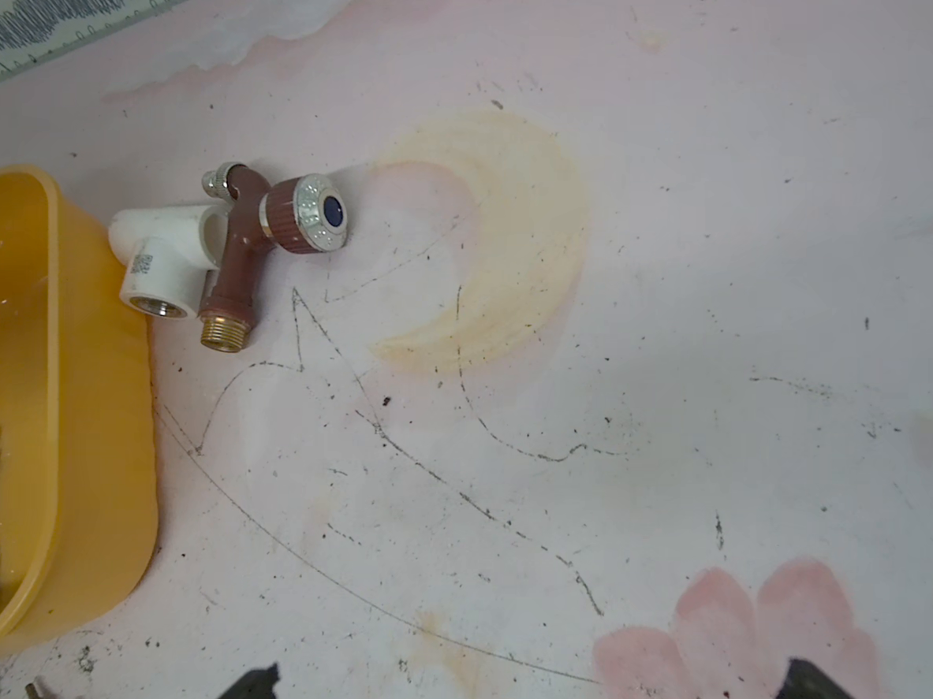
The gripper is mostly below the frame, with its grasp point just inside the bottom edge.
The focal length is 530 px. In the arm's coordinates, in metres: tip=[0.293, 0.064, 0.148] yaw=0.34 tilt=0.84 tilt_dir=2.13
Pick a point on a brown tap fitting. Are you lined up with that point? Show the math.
Brown tap fitting: pixel (289, 216)
Where the gripper would land if it went straight down: (601, 638)
Error right in the image ≈ -0.148 m
Error up in the image ≈ 0.188 m
Image right, in the arm's axes = (cos(yaw), sin(yaw)) = (cos(0.34), sin(0.34)) = (0.943, 0.333)
Image up, in the arm's axes = (-sin(yaw), cos(yaw)) = (-0.333, 0.943)
Move = error right · image right + error up · image up = -0.148 · (0.943, 0.333) + 0.188 · (-0.333, 0.943) = (-0.202, 0.128) m
Target = tip + move = (0.293, 0.064) + (-0.202, 0.128) = (0.091, 0.192) m
Length of the move = √((-0.202)² + 0.128²) = 0.239 m
Lined up (within 0.02 m)? 0.239 ≥ 0.02, so no
